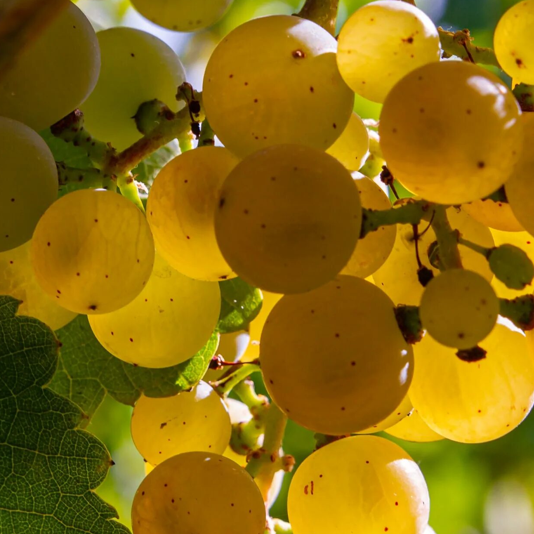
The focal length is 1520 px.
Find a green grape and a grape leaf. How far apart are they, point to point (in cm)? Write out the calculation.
Green grape: pixel (337, 357), depth ≈ 14.4 cm
Grape leaf: pixel (114, 373), depth ≈ 18.5 cm
Offset across the image ≈ 2.8 cm
Depth offset = 18.5 - 14.4 = 4.1 cm
Total distance = sqrt(offset across the image^2 + depth offset^2) = sqrt(2.8^2 + 4.1^2) = 5.0 cm
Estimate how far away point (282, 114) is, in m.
0.15
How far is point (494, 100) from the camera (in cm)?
14.1
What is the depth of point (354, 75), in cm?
15.5
